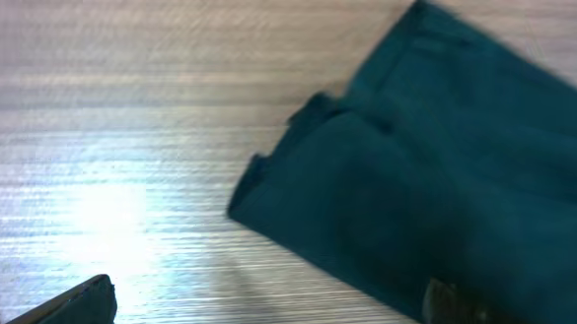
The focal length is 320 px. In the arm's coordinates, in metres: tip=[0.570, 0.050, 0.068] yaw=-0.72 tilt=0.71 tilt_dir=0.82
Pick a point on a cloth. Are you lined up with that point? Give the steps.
Cloth: pixel (417, 185)
Where the gripper would land if lowered straight down: (265, 278)
Gap right in the picture: about 0.088 m
Gap up in the picture: about 0.052 m
Picture right, in the arm's axes = (cos(yaw), sin(yaw)) = (cos(-0.72), sin(-0.72)) = (0.752, -0.659)
Picture up, in the arm's axes = (-sin(yaw), cos(yaw)) = (0.659, 0.752)
Move = gap right * picture right + gap up * picture up = 0.088 * (0.752, -0.659) + 0.052 * (0.659, 0.752) = (0.100, -0.019) m
New position = tip + move = (0.570, 0.050) + (0.100, -0.019) = (0.670, 0.031) m
Length of the move = sqrt(0.100^2 + (-0.019)^2) = 0.102 m
Lined up (within 0.02 m)? 0.102 >= 0.02, so no
